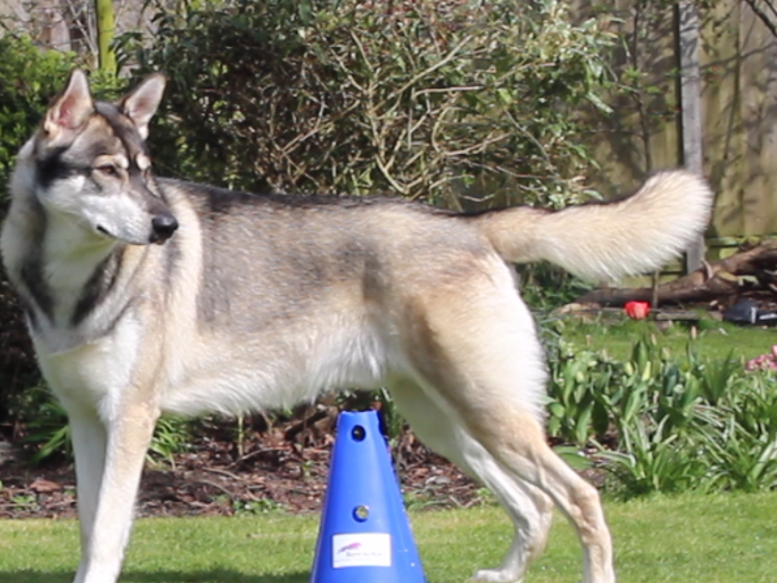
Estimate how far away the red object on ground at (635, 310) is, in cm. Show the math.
Edge pixels: (623, 310), (650, 310)
Actual size: about 19.6 cm
Size in the image = 650 - 623 = 27 px
Focal length: about 2790 px
Depth = focal length * actual size / size in the image = 2790 * 19.6 / 27 = 2025.3 cm
